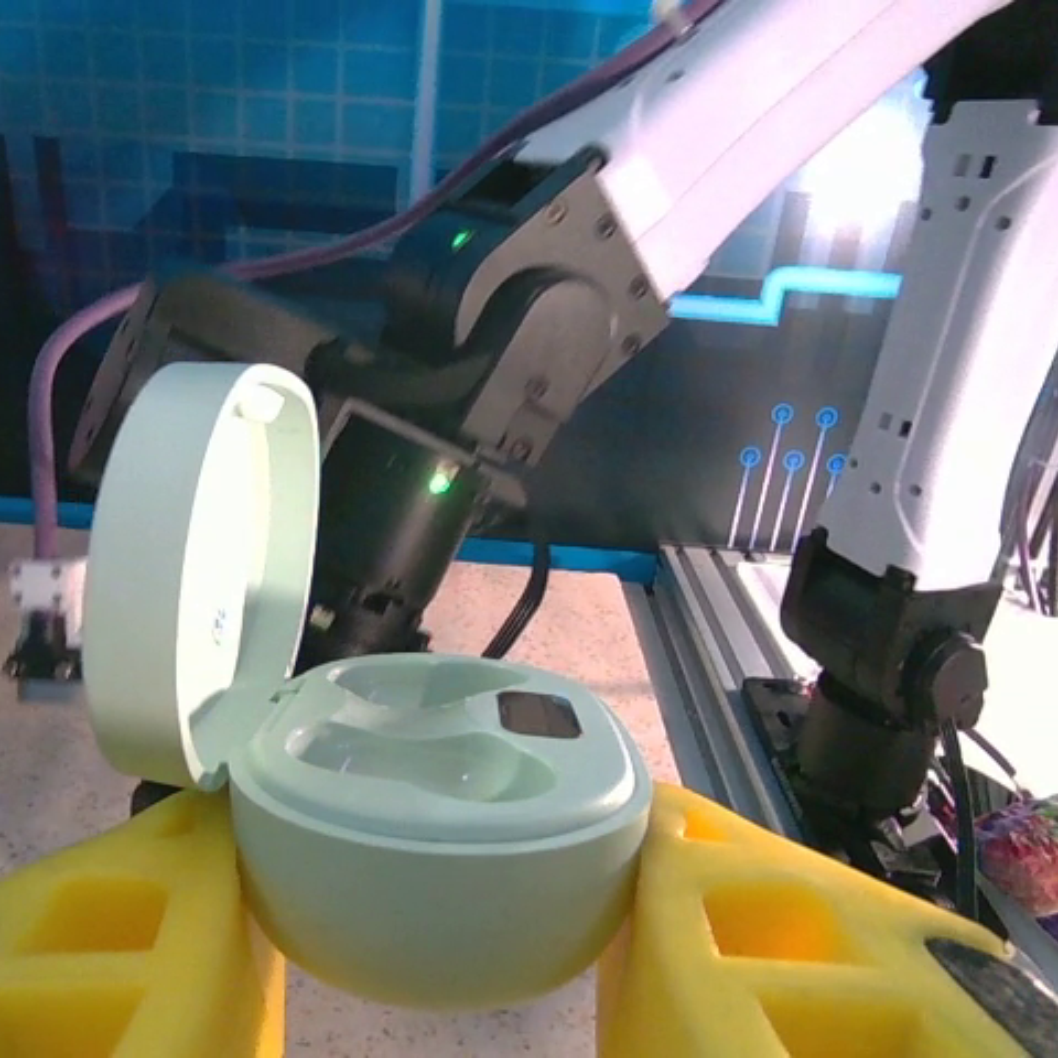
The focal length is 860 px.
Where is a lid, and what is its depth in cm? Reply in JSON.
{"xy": [166, 633], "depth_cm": 6.4}
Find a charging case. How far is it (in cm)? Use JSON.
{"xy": [439, 814], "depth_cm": 6.5}
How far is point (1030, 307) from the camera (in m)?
0.331
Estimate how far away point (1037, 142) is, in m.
0.305
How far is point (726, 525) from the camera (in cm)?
74.4
